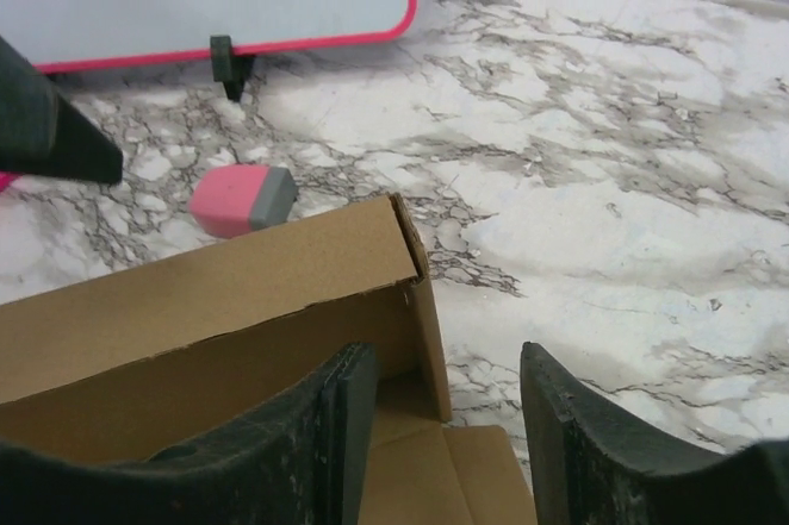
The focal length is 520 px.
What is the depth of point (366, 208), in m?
0.14
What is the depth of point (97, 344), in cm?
12.4
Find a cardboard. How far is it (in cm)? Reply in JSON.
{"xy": [115, 363], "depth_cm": 12.1}
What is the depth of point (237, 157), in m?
0.34
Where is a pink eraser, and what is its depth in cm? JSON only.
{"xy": [241, 201], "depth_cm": 29.2}
